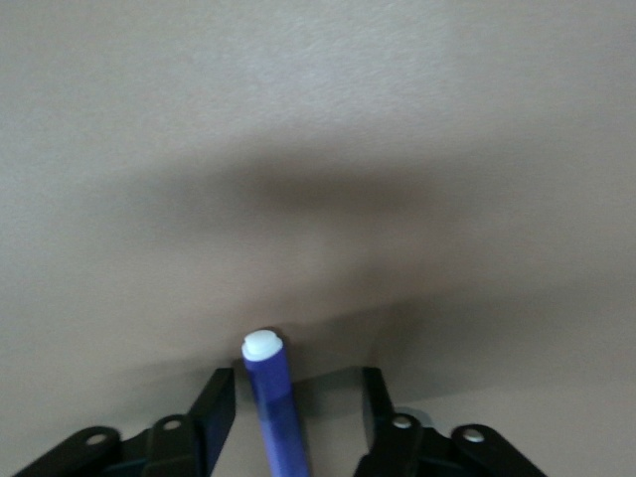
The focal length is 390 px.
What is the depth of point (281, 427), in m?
0.151
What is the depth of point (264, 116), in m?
0.125
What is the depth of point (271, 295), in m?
0.143
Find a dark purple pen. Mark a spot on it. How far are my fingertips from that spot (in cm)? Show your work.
Where the fingertips would meet: pixel (296, 388), depth ≈ 16.4 cm
Dark purple pen: pixel (275, 401), depth ≈ 14.7 cm
Forward = object depth - fingertip depth = 14.7 - 16.4 = -1.7 cm
Right of the fingertips ≈ -0.7 cm
Down from the fingertips ≈ -0.1 cm
Straight-line distance = √(forward² + right² + down²) = √((-1.7)² + (-0.7)² + (-0.1)²) = 1.8 cm
